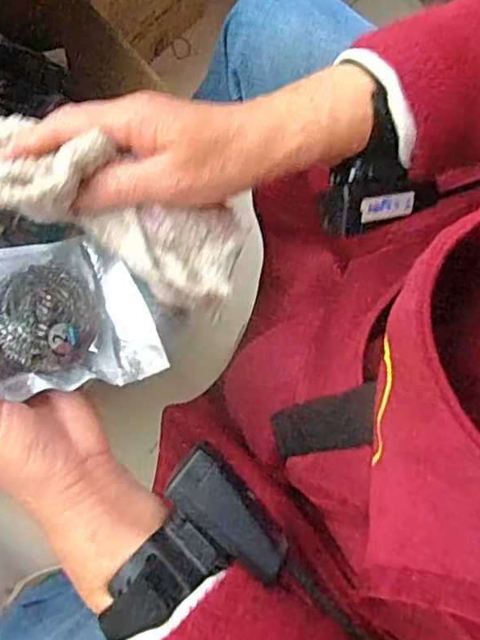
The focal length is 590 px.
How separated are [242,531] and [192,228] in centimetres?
15.7

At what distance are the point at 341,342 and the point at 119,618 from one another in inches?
8.42

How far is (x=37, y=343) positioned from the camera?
0.353 m

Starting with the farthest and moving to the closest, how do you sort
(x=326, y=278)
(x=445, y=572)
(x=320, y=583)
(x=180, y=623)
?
(x=326, y=278) → (x=320, y=583) → (x=180, y=623) → (x=445, y=572)

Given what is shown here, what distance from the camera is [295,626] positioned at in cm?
31.8

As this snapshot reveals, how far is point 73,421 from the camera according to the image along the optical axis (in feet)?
1.155

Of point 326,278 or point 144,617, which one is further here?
point 326,278

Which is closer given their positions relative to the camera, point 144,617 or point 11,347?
point 144,617

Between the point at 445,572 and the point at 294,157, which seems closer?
the point at 445,572

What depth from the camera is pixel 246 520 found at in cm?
33.0

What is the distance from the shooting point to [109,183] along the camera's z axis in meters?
0.289

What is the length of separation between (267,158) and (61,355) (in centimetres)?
17.0

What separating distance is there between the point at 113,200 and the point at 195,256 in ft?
0.182

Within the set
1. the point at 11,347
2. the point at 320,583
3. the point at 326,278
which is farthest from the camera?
the point at 326,278

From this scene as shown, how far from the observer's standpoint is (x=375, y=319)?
39.5 cm

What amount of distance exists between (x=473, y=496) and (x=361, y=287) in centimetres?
22.3

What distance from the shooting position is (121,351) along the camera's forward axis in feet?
1.270

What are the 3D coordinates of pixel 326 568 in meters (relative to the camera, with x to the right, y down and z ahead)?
(0.048, 0.141, 0.392)

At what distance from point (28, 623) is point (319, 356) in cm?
24.9

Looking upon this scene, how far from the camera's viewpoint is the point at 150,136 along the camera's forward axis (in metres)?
0.287

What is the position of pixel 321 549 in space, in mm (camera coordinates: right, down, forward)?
(46, 134, 402)

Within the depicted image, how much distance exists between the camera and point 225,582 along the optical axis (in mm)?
317

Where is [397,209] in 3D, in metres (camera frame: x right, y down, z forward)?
(0.090, -0.066, 0.352)
